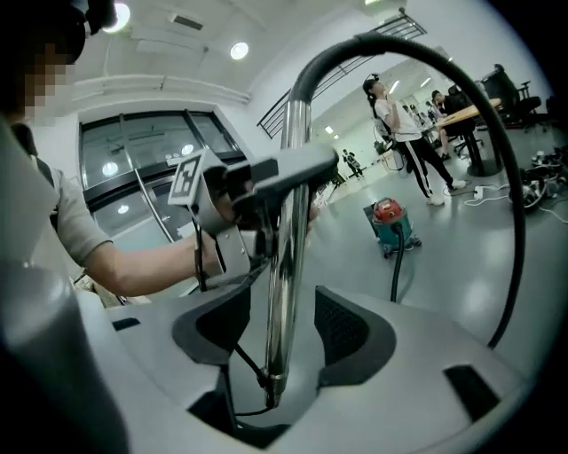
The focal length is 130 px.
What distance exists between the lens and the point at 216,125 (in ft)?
11.022

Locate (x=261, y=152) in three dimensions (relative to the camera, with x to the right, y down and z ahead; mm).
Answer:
(-589, -2058, 3654)

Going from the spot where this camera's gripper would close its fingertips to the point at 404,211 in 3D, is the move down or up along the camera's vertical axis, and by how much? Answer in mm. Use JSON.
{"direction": "up", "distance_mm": 143}

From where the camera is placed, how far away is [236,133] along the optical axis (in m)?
3.263

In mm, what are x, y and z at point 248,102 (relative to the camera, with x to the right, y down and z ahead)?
(-1220, -4384, 3856)

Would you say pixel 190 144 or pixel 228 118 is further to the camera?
pixel 228 118

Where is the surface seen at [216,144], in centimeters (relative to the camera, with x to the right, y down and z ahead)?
(-176.0, -210.9, 316.3)

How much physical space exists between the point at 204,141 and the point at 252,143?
1.348m

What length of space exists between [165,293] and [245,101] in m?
5.905

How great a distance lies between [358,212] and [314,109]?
314.2 centimetres

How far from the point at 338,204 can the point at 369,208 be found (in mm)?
2639

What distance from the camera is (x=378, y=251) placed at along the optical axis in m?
1.199

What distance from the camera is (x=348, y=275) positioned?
47.43 inches

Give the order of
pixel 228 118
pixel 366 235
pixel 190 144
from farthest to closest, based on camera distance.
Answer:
pixel 228 118, pixel 190 144, pixel 366 235

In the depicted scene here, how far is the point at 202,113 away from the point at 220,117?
57.9cm

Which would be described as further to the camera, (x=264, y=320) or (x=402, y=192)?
(x=402, y=192)

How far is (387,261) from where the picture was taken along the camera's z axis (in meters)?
1.014

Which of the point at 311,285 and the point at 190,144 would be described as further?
the point at 190,144

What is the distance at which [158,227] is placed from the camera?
1.600 m

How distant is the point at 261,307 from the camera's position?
157.6 cm

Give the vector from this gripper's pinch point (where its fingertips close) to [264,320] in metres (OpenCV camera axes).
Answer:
(-0.191, 1.072, 1.212)

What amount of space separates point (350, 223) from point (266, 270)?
1.795 metres

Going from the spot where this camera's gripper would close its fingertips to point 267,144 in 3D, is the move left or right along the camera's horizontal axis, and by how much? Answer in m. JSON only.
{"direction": "left", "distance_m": 0.448}

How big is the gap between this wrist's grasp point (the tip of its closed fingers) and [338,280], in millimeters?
1377

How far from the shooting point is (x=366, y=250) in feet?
4.368

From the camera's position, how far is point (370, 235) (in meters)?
1.519

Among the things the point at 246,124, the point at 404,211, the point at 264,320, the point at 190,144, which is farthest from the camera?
the point at 246,124
